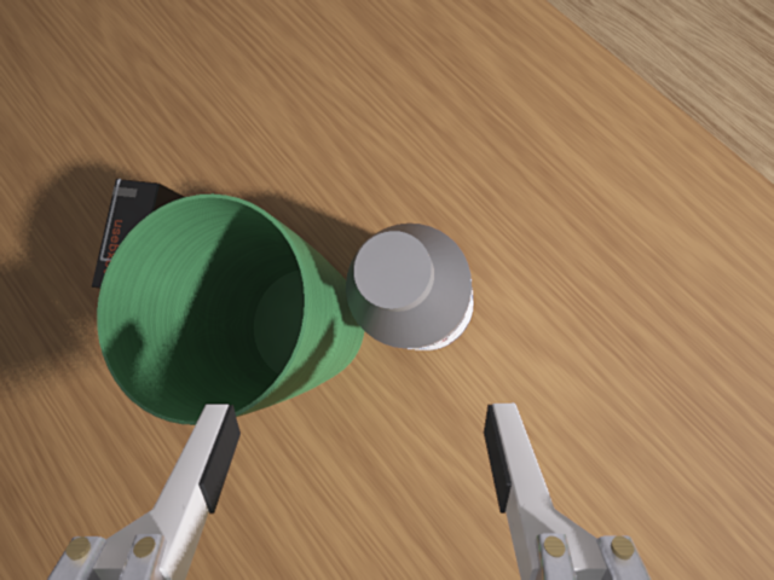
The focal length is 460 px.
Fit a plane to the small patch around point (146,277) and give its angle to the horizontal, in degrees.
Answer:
89 degrees
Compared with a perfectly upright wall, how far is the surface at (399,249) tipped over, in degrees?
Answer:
90 degrees
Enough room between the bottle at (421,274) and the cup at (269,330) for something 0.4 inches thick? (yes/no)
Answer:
no
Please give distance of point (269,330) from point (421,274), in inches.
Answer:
6.7 inches
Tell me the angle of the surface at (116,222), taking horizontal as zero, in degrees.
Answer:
0 degrees
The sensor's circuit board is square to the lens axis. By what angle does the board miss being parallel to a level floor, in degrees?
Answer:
13 degrees
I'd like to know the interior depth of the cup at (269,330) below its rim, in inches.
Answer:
4.9 inches
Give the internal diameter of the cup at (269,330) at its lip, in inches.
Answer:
3.6 inches
